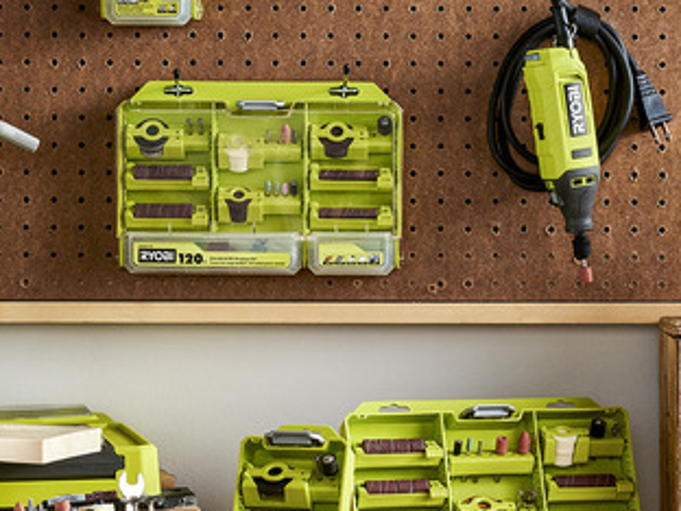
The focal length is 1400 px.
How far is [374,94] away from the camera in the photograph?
175 cm

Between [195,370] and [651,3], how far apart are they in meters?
0.75

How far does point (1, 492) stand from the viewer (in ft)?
4.94

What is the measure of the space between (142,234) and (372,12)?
0.40 meters

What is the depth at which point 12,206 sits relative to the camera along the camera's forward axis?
5.85 feet

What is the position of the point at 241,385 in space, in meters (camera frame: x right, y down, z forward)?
(-0.13, 0.17, 1.82)

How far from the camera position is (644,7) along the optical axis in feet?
5.88

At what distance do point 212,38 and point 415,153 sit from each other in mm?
295

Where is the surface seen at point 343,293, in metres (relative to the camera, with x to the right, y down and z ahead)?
(0.00, 0.05, 1.79)

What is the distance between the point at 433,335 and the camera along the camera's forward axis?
5.96ft

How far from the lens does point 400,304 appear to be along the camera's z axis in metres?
1.78

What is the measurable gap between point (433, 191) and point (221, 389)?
1.23ft

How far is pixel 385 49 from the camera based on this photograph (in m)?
1.79

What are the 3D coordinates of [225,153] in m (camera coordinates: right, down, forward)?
(-0.14, -0.12, 1.73)

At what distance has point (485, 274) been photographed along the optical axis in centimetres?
179

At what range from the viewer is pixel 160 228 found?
174cm

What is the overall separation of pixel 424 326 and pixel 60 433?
1.73 feet

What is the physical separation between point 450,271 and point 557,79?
0.30 metres
